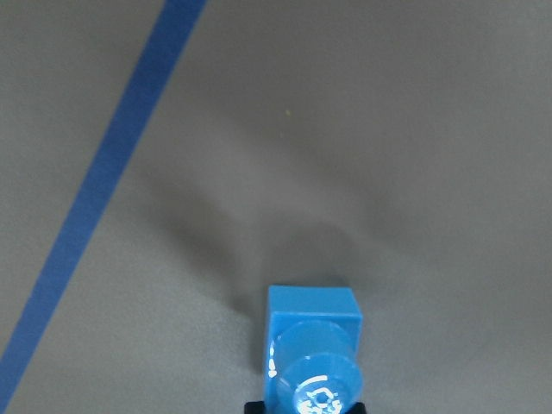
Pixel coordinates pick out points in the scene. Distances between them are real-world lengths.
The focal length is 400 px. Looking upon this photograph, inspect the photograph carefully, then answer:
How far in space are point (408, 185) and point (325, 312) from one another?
0.059m

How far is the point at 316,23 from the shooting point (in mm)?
137

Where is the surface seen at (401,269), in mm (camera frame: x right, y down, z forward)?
(53, 25, 169)

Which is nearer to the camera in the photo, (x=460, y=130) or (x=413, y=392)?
(x=460, y=130)

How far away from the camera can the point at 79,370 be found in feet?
0.599

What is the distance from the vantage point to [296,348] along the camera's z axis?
0.482 feet

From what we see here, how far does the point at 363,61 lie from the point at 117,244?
11.7cm

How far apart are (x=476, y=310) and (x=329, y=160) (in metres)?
0.099

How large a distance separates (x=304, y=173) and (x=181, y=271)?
0.065 m

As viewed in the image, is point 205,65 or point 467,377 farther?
point 467,377

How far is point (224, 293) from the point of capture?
0.172m

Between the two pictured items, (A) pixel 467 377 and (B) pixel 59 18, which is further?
(A) pixel 467 377

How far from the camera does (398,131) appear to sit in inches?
5.86

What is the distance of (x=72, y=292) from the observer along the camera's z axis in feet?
0.556

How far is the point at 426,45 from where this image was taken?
14.1 centimetres

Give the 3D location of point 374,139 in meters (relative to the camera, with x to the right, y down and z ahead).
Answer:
(0.037, -0.026, 0.149)

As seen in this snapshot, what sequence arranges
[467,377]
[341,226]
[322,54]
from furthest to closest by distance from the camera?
[467,377], [341,226], [322,54]

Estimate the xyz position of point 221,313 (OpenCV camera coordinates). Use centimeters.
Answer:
(-2.4, 4.6, 17.6)

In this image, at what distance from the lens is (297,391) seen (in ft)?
0.457

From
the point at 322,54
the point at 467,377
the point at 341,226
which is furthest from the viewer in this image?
the point at 467,377

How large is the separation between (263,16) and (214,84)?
29 mm

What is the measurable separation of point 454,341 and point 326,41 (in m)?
0.143

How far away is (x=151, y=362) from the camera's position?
0.600ft
